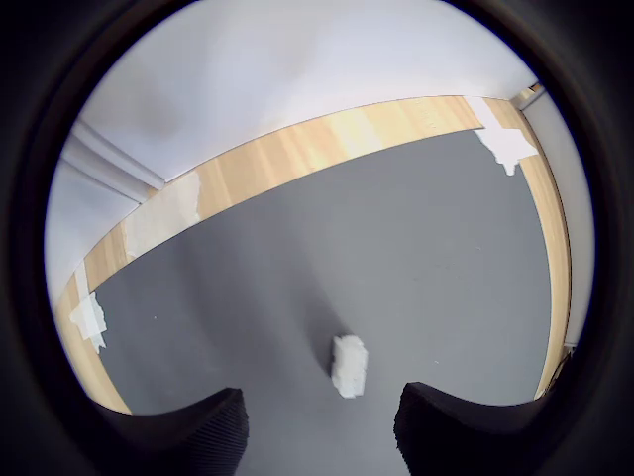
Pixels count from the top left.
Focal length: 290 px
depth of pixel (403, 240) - 140 millimetres.
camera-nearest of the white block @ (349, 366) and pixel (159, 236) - The white block @ (349, 366).
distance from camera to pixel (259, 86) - 93 millimetres.
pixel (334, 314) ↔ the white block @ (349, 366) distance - 30 millimetres.
